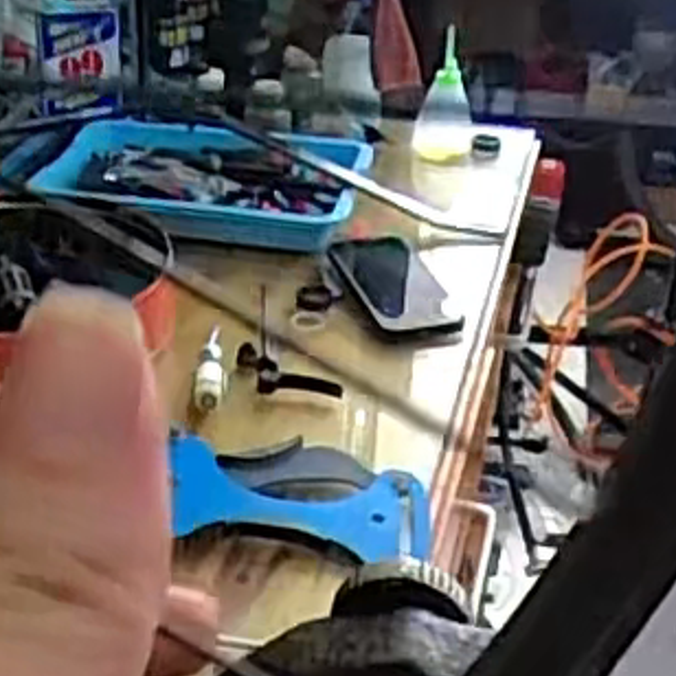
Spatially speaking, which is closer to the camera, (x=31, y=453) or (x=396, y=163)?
(x=31, y=453)

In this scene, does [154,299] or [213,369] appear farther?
[154,299]

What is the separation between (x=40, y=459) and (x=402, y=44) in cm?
144.7

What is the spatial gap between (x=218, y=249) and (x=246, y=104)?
0.30m

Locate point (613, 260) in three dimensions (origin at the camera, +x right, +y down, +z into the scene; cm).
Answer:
(48.1, -13.7, 223.4)

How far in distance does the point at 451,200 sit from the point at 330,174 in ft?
0.77

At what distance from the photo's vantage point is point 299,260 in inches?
46.73

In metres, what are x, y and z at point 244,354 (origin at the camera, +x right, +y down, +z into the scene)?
(-0.077, 0.013, 1.024)

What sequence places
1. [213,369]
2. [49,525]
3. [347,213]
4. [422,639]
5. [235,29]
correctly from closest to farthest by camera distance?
[49,525] → [422,639] → [213,369] → [347,213] → [235,29]

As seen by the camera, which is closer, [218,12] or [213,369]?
[213,369]

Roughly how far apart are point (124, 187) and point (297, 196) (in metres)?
0.17

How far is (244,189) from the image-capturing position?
4.084 feet

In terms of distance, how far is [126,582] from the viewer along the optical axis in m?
0.12

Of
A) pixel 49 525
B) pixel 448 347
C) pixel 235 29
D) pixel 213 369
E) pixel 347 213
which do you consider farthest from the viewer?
pixel 235 29

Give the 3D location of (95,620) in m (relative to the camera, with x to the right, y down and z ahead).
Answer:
(-0.022, 0.026, 0.115)

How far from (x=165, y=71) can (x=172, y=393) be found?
44.8 centimetres

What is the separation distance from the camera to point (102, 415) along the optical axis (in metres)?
0.12

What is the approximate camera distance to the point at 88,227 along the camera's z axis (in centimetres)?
114.7

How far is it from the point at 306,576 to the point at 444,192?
74.9 cm

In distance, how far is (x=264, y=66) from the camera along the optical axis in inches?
56.59

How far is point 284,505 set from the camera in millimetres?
831

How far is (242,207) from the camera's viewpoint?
1222 millimetres

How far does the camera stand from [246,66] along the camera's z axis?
56.27 inches
